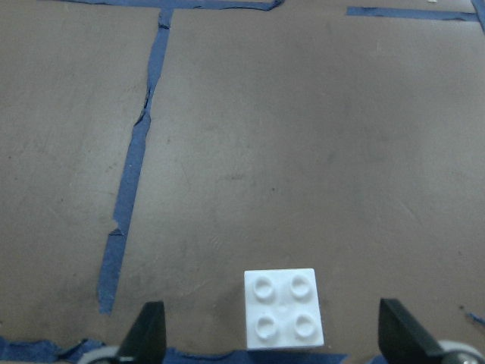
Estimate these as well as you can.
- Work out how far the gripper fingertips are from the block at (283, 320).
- The distance separating the block at (283, 320) from the fingertips is 1.3 centimetres.
